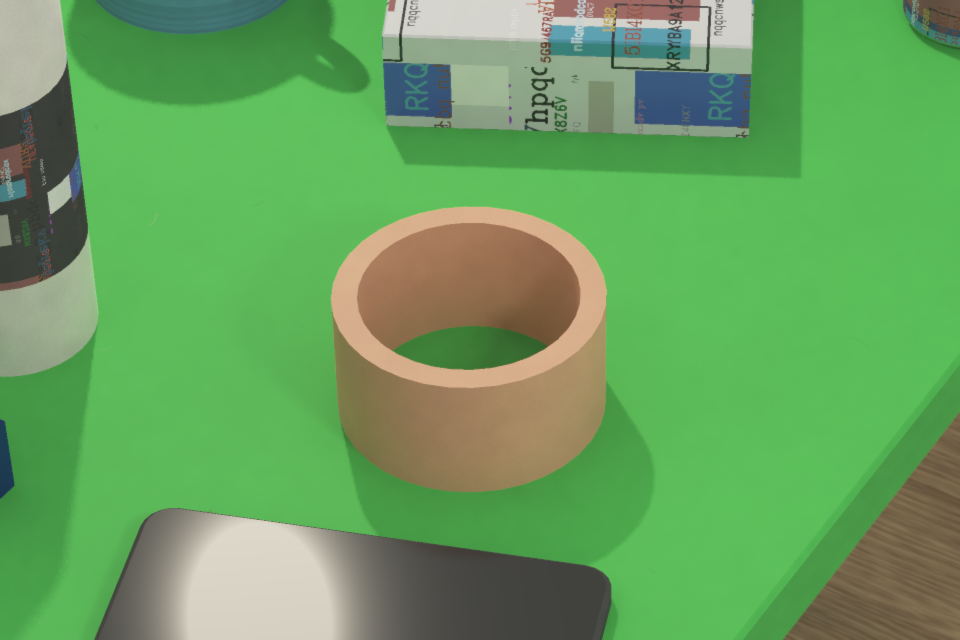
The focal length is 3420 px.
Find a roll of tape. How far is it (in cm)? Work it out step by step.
Location: (478, 407)
Edge pixels: (334, 349), (605, 349)
Span in pixels = 605 - 334 = 271 px
Physical span: about 9.2 cm
Distance = focal length * physical span / span in pixels = 3420 * 9.2 / 271 = 116.1 cm
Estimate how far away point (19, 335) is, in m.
1.195
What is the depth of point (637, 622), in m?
1.112
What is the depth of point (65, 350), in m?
1.210
